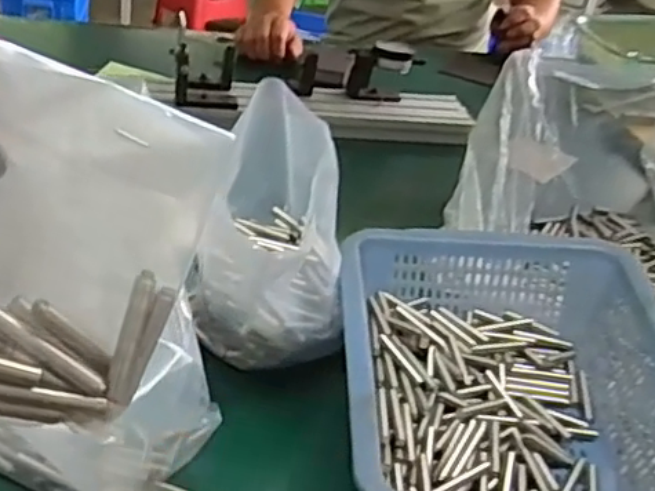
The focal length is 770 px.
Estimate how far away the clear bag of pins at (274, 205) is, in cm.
57.2
